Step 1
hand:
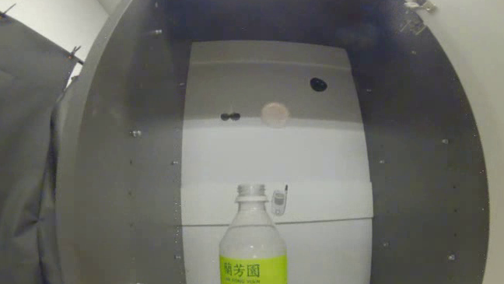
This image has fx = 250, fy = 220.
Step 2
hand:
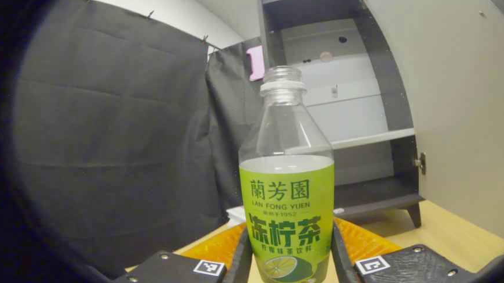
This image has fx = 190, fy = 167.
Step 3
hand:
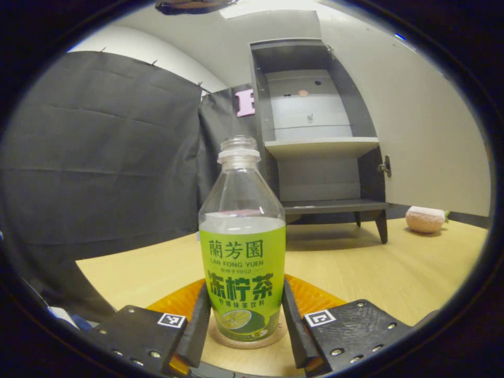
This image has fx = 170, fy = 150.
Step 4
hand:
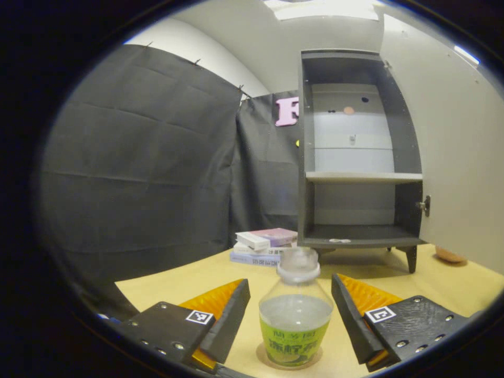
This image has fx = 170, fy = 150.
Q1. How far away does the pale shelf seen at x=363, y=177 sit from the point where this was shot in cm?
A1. 37.9 cm

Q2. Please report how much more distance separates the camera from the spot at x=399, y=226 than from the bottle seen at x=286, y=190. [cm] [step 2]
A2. 30.8 cm

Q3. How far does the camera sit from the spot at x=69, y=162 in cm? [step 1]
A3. 13.7 cm

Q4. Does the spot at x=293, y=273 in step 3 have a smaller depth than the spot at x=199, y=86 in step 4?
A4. Yes

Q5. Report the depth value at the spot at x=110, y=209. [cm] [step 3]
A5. 64.7 cm

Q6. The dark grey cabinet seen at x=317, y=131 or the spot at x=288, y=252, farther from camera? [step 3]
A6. The dark grey cabinet seen at x=317, y=131

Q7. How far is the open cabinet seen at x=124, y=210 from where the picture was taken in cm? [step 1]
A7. 20.5 cm

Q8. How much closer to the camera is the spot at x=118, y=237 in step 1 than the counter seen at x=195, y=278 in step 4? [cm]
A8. 24.2 cm

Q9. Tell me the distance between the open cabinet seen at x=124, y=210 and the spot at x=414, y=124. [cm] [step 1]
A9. 40.8 cm

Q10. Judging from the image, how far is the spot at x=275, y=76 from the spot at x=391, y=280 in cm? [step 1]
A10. 51.6 cm

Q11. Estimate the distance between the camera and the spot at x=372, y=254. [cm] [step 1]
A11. 41.1 cm

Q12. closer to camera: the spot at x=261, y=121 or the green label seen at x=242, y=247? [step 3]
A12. The green label seen at x=242, y=247

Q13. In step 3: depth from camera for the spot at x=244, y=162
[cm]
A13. 11.9 cm

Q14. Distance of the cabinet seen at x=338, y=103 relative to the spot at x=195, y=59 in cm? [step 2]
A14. 118.2 cm

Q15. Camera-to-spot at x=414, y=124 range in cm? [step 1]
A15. 33.1 cm

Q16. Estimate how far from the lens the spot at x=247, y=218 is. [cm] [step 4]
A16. 117.7 cm

